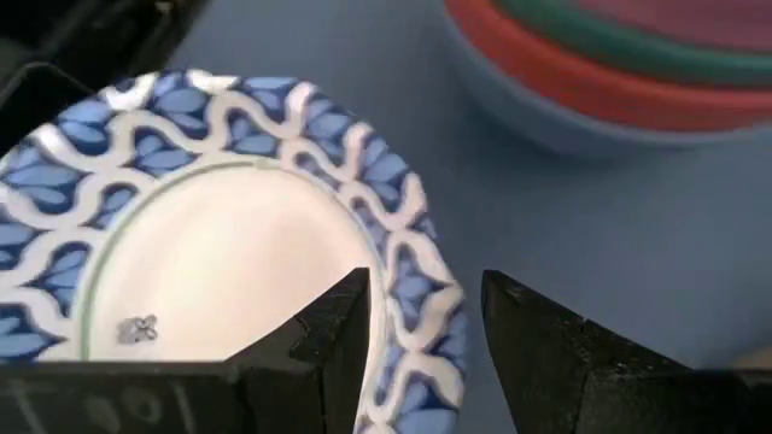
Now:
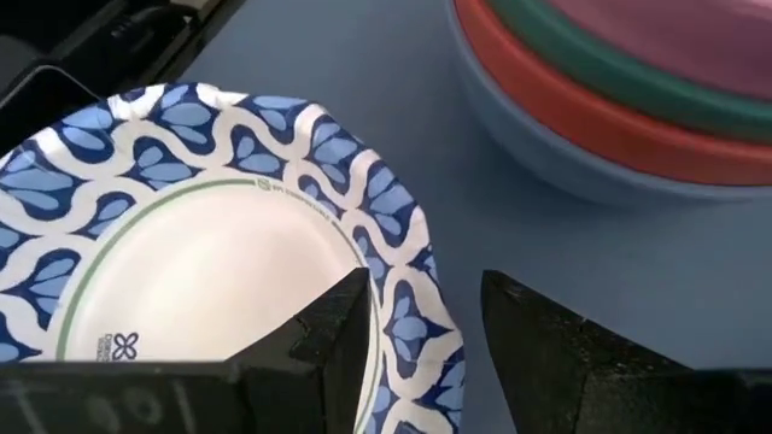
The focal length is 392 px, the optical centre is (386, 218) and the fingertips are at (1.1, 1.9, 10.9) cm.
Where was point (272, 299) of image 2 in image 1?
[280, 278]
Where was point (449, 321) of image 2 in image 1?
[449, 276]
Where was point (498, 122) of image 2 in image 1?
[490, 94]
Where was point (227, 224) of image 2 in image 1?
[229, 207]
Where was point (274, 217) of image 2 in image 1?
[274, 196]
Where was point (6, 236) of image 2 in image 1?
[19, 232]
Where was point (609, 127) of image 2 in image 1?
[603, 90]
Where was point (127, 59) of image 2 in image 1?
[115, 49]
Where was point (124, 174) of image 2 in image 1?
[125, 164]
